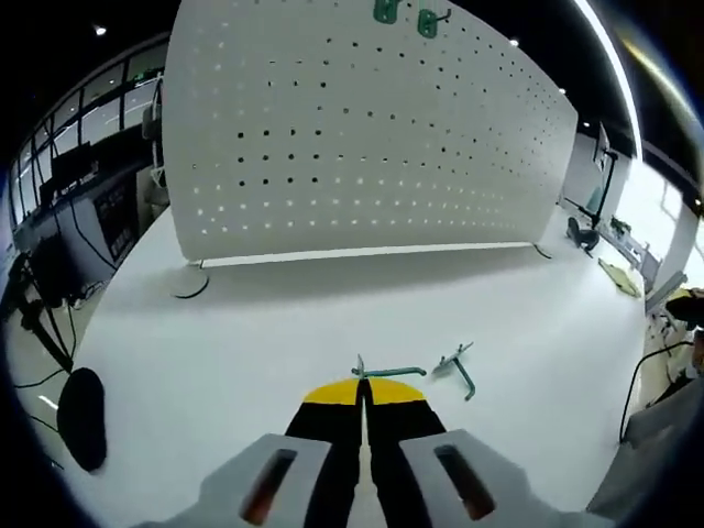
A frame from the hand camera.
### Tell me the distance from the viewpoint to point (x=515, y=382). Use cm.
Estimated at 16.9 centimeters.

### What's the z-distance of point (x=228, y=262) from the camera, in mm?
The depth is 257 millimeters.

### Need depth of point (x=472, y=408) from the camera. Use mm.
It's 149 millimeters away.

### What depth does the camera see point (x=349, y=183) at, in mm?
Somewhere near 244 millimeters.

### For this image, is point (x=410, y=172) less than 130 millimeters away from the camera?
no

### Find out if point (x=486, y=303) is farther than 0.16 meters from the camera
yes

